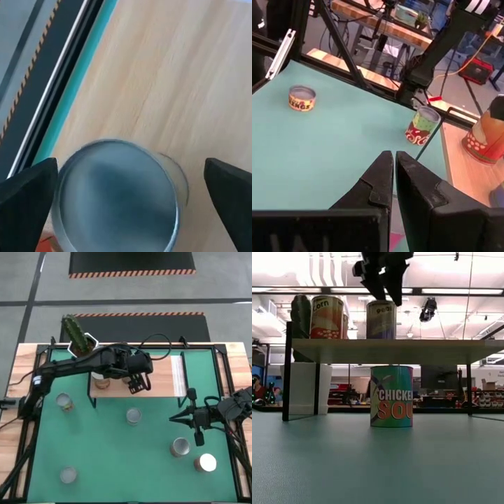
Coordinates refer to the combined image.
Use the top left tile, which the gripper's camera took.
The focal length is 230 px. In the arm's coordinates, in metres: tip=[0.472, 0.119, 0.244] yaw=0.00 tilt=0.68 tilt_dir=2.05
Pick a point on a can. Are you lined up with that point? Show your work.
Can: pixel (117, 195)
Going straight down, the gripper lands at: (134, 168)
Offset right in the picture ≈ -0.010 m
Offset up in the picture ≈ -0.013 m
Picture right, in the arm's axes = (cos(yaw), sin(yaw)) = (cos(0.00), sin(0.00)) = (1.000, 0.000)
Picture up, in the arm's axes = (-sin(yaw), cos(yaw)) = (0.000, 1.000)
Move = offset right × picture right + offset up × picture up = -0.010 × (1.000, 0.000) + (-0.013) × (0.000, 1.000) = (-0.010, -0.013) m
Target = tip + move = (0.472, 0.119) + (-0.010, -0.013) = (0.462, 0.106) m
Distance to move = √((-0.010)² + (-0.013)²) = 0.016 m
Lined up (within 0.02 m)? 0.016 < 0.02, so yes
